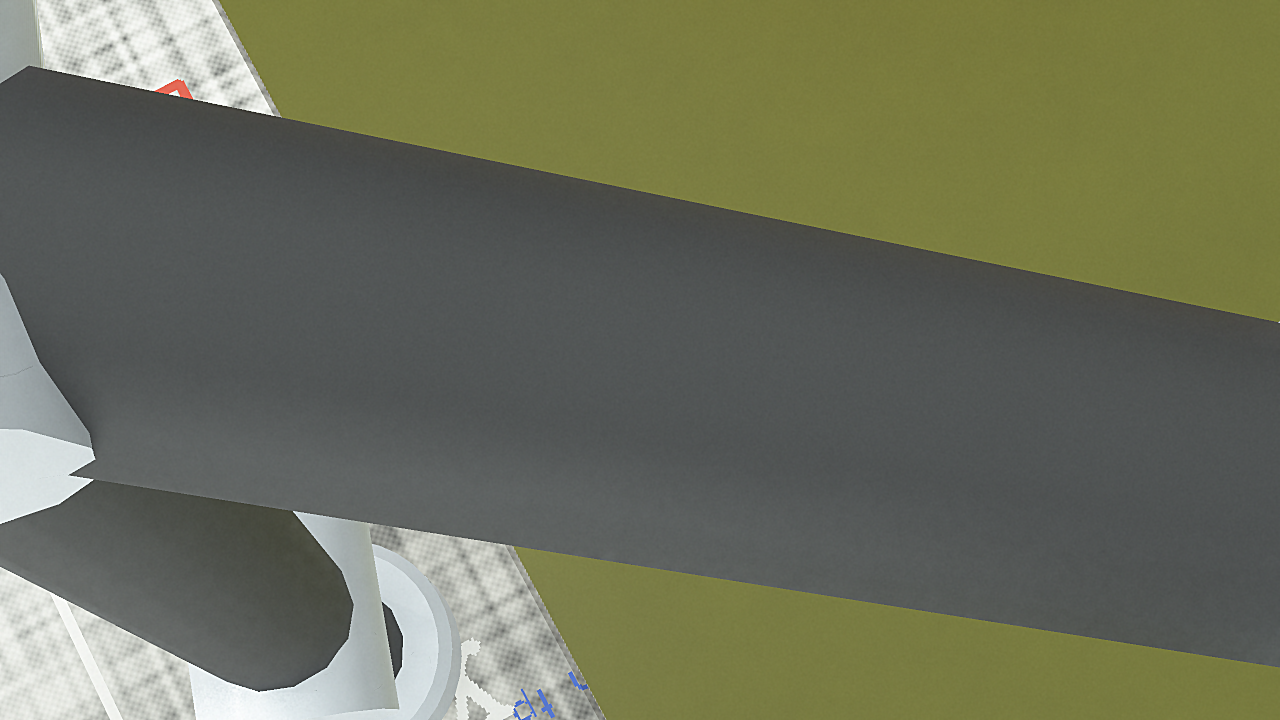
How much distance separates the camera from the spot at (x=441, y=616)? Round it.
0.65 m.
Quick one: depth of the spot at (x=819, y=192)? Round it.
1.59 m.
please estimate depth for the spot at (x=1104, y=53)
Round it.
1.61 m.
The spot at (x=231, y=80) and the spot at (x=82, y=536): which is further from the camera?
The spot at (x=231, y=80).
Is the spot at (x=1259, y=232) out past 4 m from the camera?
No.
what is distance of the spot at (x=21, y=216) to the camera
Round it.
0.20 m.
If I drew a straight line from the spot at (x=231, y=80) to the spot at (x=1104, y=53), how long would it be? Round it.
1.04 m.
